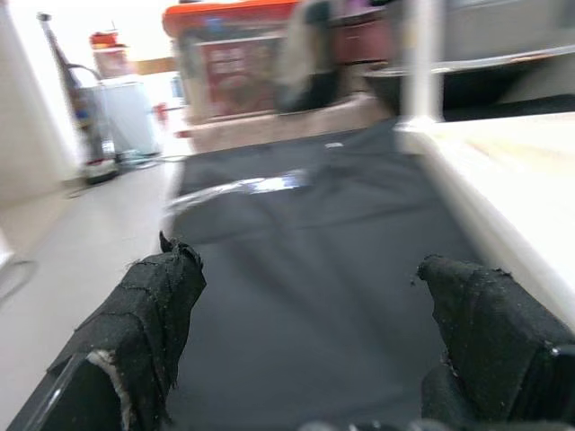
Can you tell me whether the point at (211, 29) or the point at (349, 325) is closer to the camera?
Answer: The point at (349, 325).
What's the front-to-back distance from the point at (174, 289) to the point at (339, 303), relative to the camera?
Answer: Roughly 173 mm.
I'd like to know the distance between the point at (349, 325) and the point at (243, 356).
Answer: Roughly 70 mm.
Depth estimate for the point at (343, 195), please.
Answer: Roughly 433 mm.
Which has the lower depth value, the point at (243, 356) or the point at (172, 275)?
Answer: The point at (172, 275).
